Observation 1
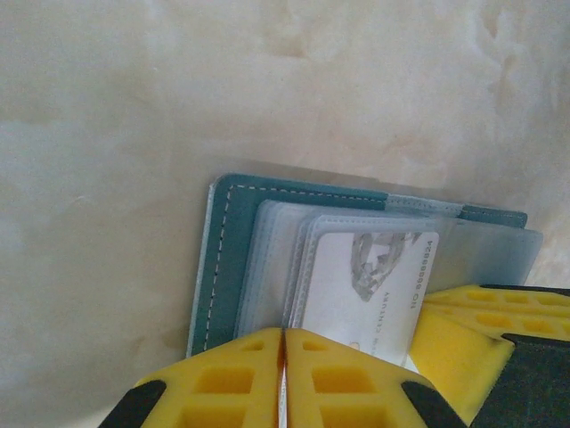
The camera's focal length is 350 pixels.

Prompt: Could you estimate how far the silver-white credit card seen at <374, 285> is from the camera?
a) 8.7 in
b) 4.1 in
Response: b)

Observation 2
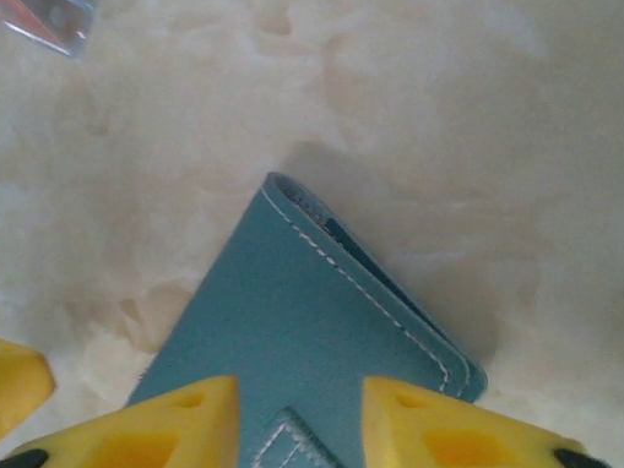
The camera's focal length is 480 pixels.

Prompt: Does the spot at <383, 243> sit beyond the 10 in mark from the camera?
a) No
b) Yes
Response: a)

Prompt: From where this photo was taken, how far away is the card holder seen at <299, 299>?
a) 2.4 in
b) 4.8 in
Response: b)

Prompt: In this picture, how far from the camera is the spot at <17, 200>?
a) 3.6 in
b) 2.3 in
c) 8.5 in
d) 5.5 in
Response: c)

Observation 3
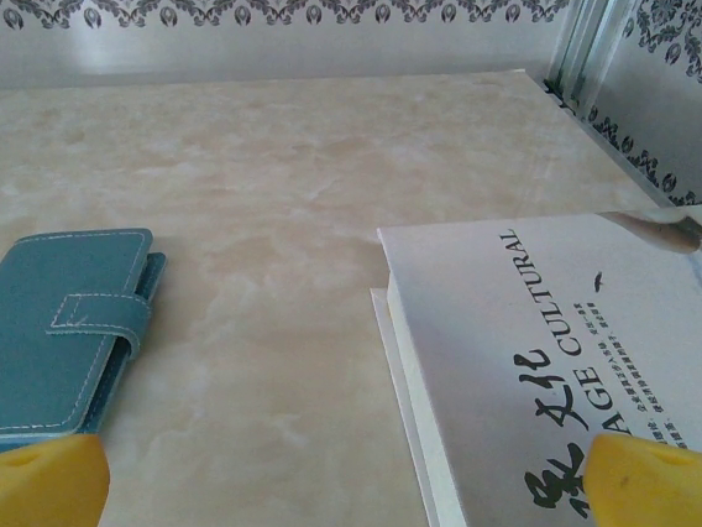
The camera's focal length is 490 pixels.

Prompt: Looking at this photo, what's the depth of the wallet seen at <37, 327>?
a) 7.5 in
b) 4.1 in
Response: a)

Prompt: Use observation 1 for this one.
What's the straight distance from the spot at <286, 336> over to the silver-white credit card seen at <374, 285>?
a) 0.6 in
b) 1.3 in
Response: b)

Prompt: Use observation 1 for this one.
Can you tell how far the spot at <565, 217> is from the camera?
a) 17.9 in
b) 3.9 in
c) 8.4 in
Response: c)

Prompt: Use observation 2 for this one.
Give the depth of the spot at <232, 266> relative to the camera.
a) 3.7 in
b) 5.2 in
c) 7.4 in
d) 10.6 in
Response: b)

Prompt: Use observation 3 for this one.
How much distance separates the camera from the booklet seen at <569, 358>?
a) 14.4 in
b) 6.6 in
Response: b)

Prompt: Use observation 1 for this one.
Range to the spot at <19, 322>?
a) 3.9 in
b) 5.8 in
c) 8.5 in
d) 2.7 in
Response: d)

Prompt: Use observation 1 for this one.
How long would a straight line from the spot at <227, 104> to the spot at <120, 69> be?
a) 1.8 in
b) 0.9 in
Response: b)

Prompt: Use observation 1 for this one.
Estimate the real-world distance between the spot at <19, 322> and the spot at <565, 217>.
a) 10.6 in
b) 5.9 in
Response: a)

